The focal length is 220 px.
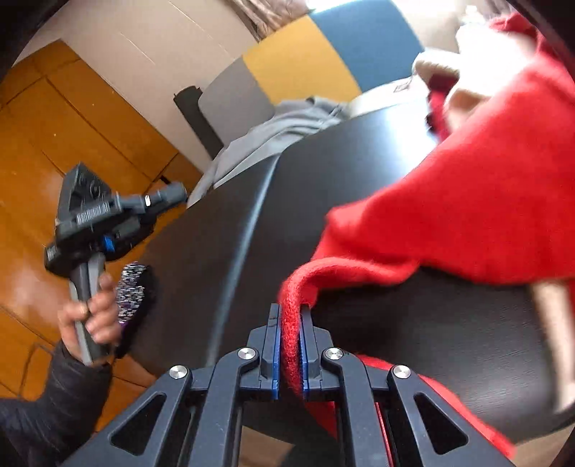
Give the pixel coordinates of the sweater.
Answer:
(485, 201)

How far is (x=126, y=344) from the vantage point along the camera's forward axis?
46.2 cm

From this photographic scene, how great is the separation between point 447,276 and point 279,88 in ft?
3.25

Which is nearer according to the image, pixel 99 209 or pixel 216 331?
pixel 99 209

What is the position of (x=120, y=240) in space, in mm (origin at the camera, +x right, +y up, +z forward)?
(-201, 12, 210)

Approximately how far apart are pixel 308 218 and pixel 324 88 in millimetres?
782

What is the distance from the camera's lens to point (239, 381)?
2.53 inches

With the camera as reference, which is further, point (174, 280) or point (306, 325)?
point (174, 280)

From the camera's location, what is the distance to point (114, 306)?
18.4cm

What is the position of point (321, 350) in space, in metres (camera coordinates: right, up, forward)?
(0.013, -0.039, 0.080)

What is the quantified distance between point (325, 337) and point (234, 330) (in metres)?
0.20

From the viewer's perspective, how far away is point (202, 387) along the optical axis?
59 millimetres

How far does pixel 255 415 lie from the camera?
0.18 m

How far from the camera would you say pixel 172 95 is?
103.5 centimetres

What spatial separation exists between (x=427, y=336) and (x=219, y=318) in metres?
0.26

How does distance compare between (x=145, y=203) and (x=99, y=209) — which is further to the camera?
(x=145, y=203)

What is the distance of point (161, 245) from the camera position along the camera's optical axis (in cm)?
72.4

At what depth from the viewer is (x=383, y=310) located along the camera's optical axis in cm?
16.5
